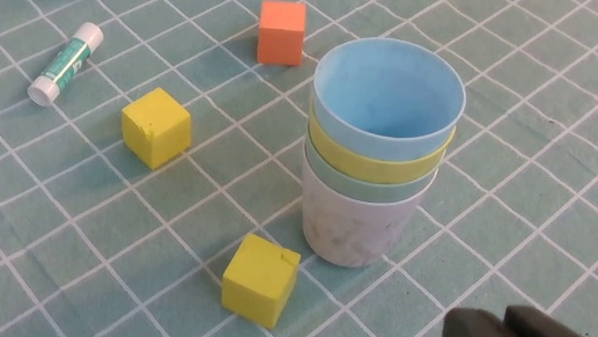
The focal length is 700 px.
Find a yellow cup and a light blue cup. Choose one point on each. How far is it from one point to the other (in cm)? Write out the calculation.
Yellow cup: at (373, 170), depth: about 35.5 cm
Light blue cup: at (391, 101), depth: about 39.2 cm
Difference in the image plane: about 4.3 cm
Depth difference = 39.2 - 35.5 = 3.7 cm
Straight-line distance = sqrt(difference in the image plane^2 + depth difference^2) = sqrt(4.3^2 + 3.7^2) = 5.7 cm
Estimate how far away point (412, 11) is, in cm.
62.4
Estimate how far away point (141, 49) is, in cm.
58.0
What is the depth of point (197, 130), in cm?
52.4
